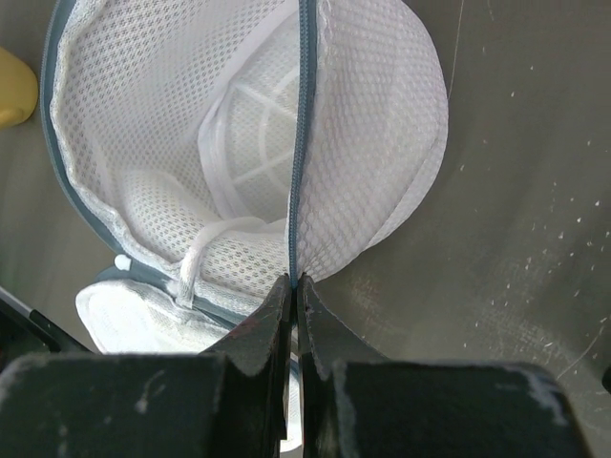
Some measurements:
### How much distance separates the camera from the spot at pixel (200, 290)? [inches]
Approximately 6.3 inches.

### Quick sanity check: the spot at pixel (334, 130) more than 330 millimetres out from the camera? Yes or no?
no

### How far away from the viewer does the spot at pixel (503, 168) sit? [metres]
0.213 metres, roughly.

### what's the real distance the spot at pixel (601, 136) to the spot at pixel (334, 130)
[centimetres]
16.0 centimetres

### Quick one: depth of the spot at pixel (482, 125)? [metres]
The depth is 0.216 metres.

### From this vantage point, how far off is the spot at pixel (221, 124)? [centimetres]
About 24.6 centimetres from the camera.

